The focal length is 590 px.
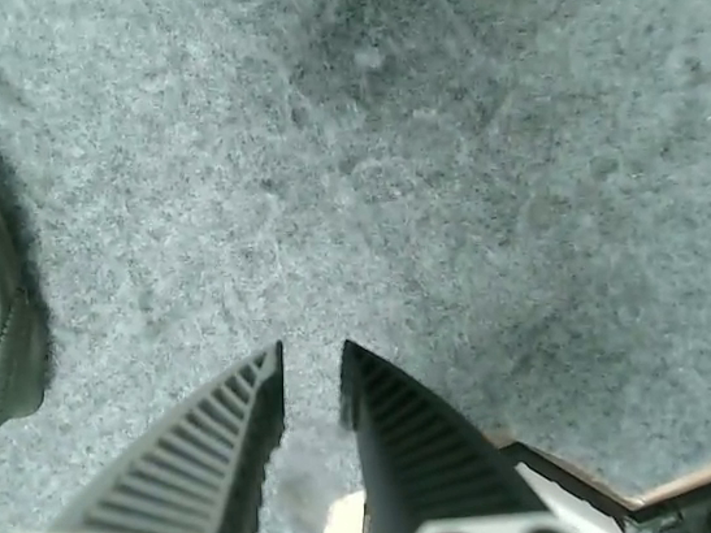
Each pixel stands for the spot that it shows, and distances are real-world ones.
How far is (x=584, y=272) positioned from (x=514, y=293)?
0.026 meters

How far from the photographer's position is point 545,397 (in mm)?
229

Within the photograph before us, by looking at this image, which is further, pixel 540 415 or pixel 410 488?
pixel 540 415

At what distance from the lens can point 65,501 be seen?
244 mm

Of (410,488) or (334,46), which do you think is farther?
(334,46)

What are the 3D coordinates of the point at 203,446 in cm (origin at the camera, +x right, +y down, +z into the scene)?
(-2.4, 2.9, 9.4)

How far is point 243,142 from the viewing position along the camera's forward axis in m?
0.201

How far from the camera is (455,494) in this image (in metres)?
0.086

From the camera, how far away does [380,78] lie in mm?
195

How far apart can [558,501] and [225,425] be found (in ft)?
0.577

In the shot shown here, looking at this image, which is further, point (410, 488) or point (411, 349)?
point (411, 349)

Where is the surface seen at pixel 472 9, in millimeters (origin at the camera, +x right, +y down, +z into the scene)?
(38, -83, 190)

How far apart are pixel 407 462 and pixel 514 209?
0.134 m

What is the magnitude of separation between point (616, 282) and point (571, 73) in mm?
76

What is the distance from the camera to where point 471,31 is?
0.628 feet

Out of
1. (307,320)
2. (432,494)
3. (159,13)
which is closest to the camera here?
(432,494)

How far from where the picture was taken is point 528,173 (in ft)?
0.672

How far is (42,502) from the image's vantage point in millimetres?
244

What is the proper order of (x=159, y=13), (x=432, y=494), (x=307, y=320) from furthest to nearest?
(x=307, y=320) → (x=159, y=13) → (x=432, y=494)

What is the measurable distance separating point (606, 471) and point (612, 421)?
0.86 inches

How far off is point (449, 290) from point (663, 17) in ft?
0.368

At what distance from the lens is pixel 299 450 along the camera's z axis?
23.0 centimetres

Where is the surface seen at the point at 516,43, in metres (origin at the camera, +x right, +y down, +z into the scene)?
(0.052, -0.073, 0.193)
